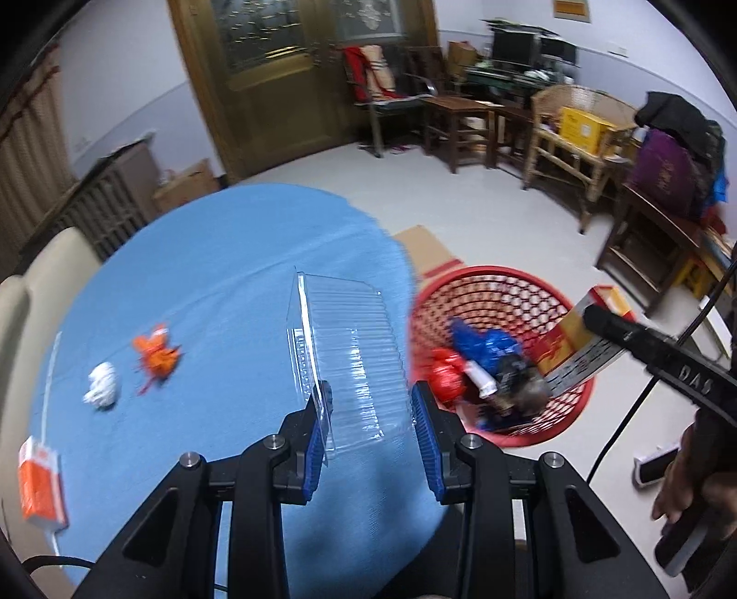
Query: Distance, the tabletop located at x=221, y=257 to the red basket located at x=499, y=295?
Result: 17 inches
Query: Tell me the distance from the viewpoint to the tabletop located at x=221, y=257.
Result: 16 inches
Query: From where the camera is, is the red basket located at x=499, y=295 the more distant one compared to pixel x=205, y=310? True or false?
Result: true
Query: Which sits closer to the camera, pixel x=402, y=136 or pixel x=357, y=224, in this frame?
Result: pixel x=357, y=224
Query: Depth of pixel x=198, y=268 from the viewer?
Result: 15 inches
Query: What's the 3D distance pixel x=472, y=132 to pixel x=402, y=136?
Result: 39 inches
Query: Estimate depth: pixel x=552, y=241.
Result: 47 inches
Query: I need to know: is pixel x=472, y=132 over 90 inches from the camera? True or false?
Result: false
